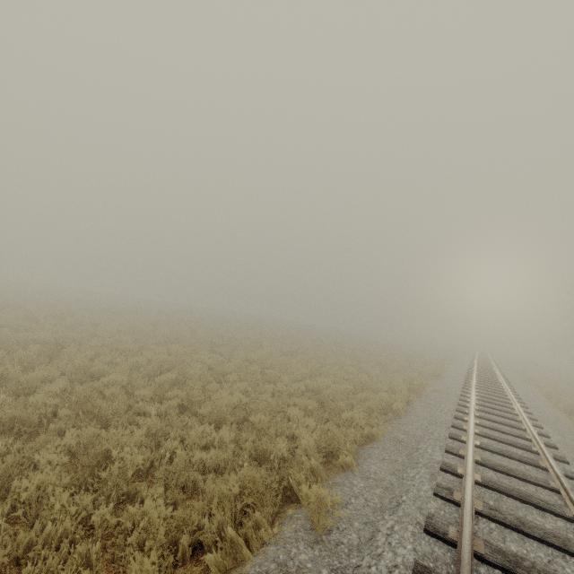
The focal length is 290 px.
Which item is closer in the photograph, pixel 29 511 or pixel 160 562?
pixel 160 562

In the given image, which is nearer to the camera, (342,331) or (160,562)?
(160,562)

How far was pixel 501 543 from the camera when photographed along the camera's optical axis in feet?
12.8

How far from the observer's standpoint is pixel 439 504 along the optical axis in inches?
179

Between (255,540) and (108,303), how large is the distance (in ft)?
114

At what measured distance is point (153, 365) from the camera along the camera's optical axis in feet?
33.1

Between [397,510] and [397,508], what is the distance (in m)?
0.09

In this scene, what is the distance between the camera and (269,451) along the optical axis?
6164 millimetres

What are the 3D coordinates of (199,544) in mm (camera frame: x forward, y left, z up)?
(3832, 1168, -3443)

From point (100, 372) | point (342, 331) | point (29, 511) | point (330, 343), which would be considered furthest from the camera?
point (342, 331)

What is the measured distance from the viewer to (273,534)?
3754 mm

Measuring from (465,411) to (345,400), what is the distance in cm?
418

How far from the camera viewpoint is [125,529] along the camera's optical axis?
3.68 metres

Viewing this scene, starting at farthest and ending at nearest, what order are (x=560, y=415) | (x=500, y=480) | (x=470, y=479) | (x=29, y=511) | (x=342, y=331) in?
(x=342, y=331) → (x=560, y=415) → (x=500, y=480) → (x=470, y=479) → (x=29, y=511)

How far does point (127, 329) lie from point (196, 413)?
1241cm

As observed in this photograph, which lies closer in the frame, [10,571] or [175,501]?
[10,571]

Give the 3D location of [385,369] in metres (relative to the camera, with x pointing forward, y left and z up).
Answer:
(18.12, -6.20, -5.24)

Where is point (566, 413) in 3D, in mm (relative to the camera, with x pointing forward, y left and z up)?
(13883, -13514, -6139)

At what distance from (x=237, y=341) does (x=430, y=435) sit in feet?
45.3

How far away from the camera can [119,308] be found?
28.2 metres

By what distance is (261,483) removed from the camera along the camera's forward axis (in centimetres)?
445

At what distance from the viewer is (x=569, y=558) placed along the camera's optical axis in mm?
3812

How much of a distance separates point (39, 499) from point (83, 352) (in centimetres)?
782
